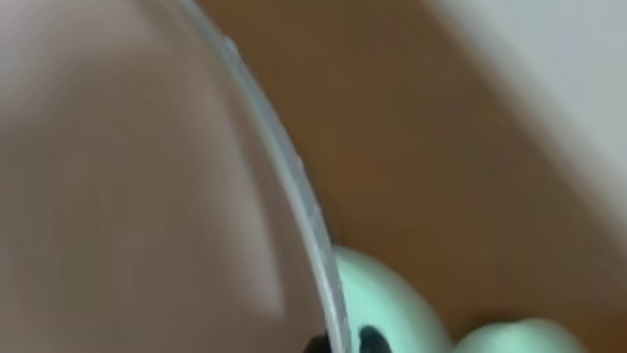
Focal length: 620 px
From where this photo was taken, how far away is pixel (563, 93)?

That's 22.8 inches.

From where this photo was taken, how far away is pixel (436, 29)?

That's 21.8 inches.

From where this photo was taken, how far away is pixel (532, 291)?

That's 21.6 inches.

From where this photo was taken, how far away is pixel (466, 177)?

That's 20.6 inches.

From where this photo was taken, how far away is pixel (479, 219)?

That's 20.6 inches.

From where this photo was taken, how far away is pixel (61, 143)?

That's 4.8 inches.

